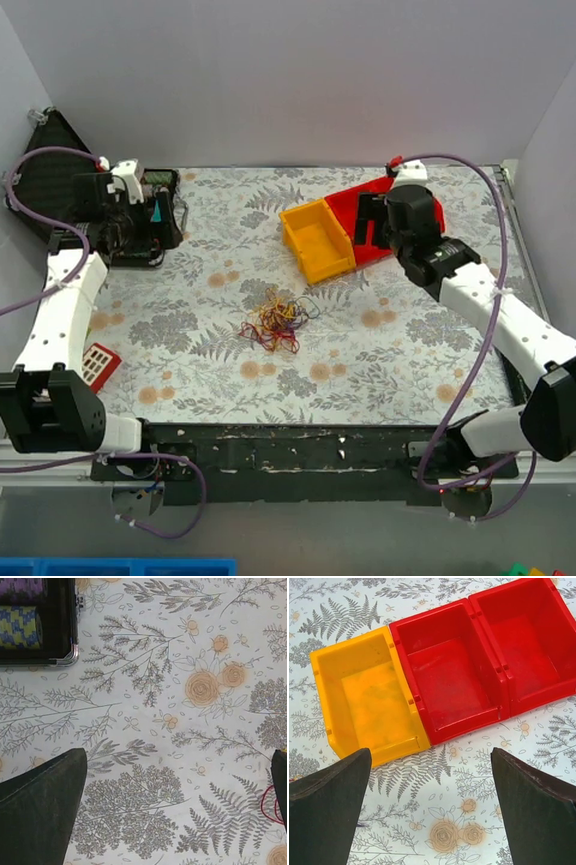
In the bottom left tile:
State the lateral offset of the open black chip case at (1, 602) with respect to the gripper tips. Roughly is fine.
Approximately 6 in to the left.
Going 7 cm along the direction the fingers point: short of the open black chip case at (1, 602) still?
Yes
